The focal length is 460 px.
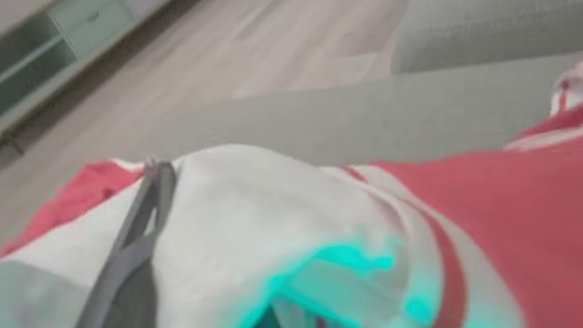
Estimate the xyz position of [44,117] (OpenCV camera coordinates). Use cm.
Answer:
(-127.9, -23.8, 218.8)

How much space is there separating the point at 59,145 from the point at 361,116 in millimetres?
1724

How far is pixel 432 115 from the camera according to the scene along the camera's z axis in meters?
0.333

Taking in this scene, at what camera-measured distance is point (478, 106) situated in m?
0.322

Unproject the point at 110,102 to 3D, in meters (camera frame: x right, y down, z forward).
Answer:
(-0.800, -0.277, 1.938)

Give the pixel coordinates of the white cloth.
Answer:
(250, 216)

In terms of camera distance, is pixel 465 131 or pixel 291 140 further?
pixel 291 140

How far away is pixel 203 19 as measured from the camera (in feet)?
7.925

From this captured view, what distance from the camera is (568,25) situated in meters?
0.473

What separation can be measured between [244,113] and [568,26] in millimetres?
300

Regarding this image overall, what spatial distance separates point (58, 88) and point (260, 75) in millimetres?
1155

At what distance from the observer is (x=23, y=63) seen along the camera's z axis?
189.7 cm

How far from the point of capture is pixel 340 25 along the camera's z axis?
1.557m

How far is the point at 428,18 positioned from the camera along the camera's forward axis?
0.551 m

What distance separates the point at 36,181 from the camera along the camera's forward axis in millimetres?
1551

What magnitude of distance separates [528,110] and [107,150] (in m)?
1.439
